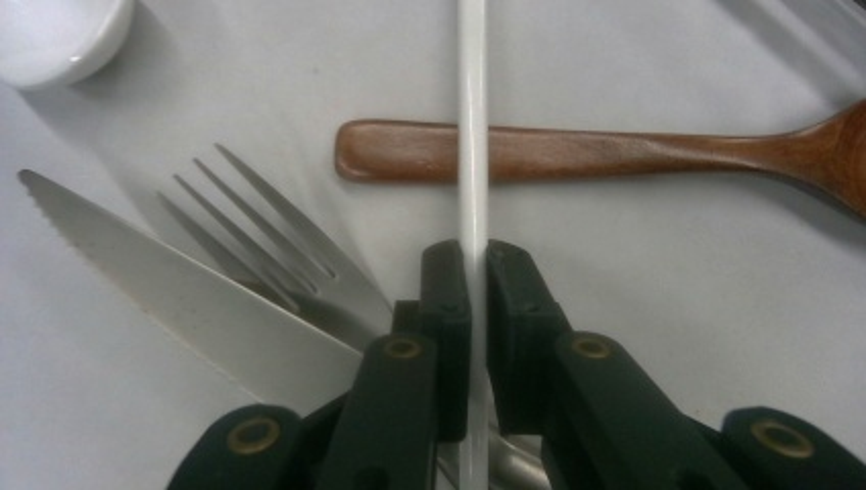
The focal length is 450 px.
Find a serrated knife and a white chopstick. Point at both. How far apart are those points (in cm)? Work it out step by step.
Serrated knife: at (291, 362), depth ~ 10.1 cm
White chopstick: at (470, 47), depth ~ 11.8 cm
Gap in the image plane ~ 9.0 cm
Depth gap = 11.8 - 10.1 = 1.7 cm
Straight-line distance = sqrt(gap in the image plane**2 + depth gap**2) = sqrt(9.0**2 + 1.7**2) = 9.2 cm
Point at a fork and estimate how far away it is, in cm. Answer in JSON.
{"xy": [301, 272], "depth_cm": 11.4}
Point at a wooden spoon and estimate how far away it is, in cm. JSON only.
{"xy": [389, 150], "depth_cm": 11.0}
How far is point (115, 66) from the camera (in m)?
0.123
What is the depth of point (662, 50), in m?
0.118
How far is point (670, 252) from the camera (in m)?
0.113
